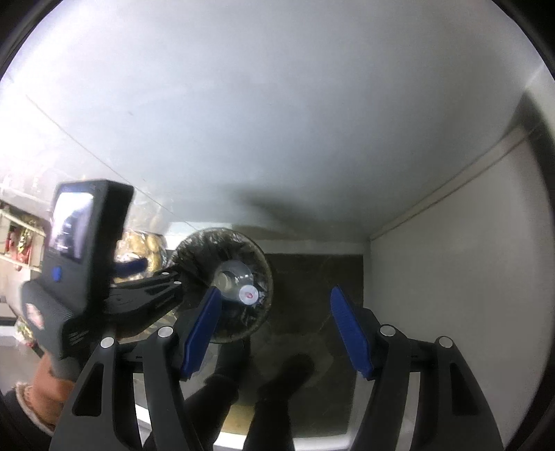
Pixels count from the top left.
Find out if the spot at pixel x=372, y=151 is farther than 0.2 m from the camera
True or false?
True
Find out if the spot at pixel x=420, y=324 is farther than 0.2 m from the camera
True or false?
True
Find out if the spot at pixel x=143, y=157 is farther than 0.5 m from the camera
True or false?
False
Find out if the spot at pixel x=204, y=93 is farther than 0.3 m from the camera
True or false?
False
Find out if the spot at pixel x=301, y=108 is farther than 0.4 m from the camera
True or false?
False
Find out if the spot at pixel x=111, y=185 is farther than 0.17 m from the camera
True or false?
False
